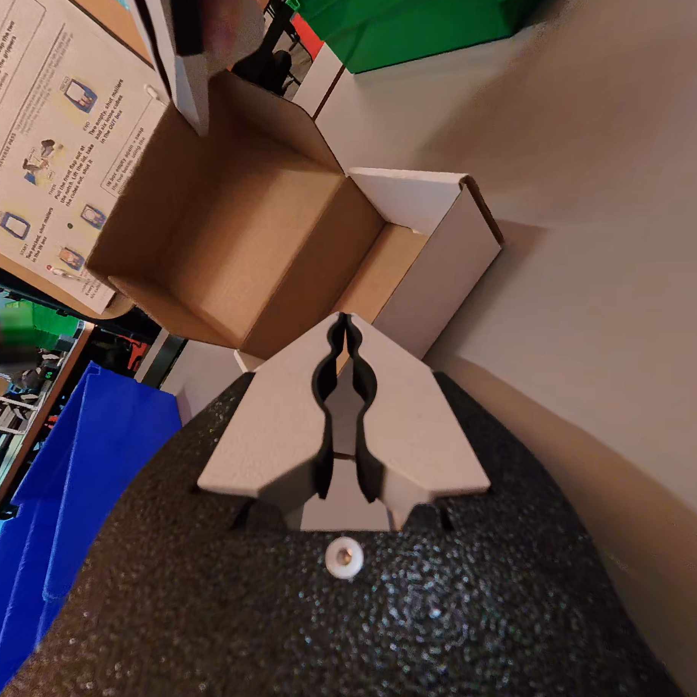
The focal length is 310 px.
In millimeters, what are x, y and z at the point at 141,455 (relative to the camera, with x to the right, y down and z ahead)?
(-196, 101, 288)

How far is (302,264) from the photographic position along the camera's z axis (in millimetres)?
216

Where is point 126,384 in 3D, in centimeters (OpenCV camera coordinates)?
(-27.1, 4.4, 37.2)

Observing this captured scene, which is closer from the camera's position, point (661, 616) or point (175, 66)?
point (661, 616)

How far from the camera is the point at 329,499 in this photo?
187 mm

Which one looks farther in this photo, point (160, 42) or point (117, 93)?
point (117, 93)

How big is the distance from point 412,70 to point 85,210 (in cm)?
41.7

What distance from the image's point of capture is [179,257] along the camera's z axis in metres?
0.239

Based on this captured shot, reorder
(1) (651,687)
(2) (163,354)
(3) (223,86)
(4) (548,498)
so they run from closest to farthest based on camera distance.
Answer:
(1) (651,687) < (4) (548,498) < (3) (223,86) < (2) (163,354)

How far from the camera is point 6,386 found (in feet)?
4.674

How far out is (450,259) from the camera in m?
0.151

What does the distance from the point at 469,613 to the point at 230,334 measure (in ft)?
0.720

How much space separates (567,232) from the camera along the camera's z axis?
0.151 metres

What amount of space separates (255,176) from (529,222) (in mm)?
188

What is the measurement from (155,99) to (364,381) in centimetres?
46.3

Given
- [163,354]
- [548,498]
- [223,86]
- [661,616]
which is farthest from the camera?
[163,354]

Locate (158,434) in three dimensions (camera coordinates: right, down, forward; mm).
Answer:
(-206, 94, 332)

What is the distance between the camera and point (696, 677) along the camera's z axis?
84 millimetres

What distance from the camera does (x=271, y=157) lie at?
0.225m

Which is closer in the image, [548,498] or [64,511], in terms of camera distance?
[548,498]

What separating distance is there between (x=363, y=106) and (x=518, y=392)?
381mm

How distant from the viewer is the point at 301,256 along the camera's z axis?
0.213 metres

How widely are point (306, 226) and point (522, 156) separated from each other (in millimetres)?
142
